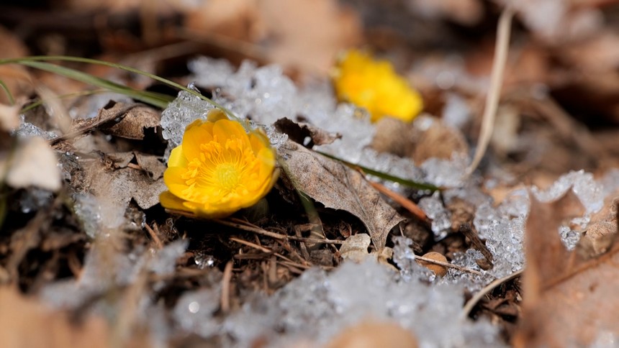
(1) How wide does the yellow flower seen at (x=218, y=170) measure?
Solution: roughly 3 cm
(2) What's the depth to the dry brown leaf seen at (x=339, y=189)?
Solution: roughly 21 cm
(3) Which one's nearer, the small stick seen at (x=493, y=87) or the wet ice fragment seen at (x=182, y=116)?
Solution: the wet ice fragment
